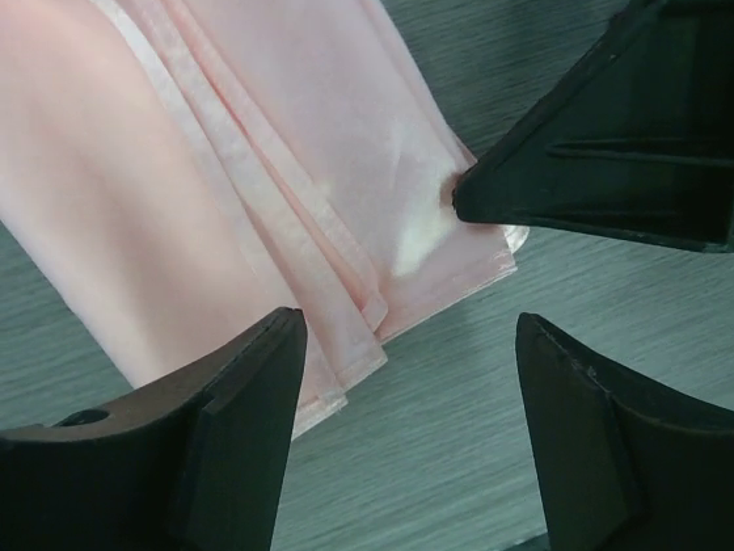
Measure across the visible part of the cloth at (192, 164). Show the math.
Real span ≈ 15.3 cm
Opposite edges: (36, 261), (399, 37)
Span in pixels = √((399 - 36)² + (261 - 37)²) = 427 px
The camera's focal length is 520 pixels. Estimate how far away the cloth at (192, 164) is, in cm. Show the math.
Distance = focal length · real span / span in pixels = 520 · 15.3 / 427 = 18.6 cm
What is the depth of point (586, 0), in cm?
21.3
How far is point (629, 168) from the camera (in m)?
0.14
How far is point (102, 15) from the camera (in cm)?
17.6
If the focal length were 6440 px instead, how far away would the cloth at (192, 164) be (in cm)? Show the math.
Distance = focal length · real span / span in pixels = 6440 · 15.3 / 427 = 230.8 cm
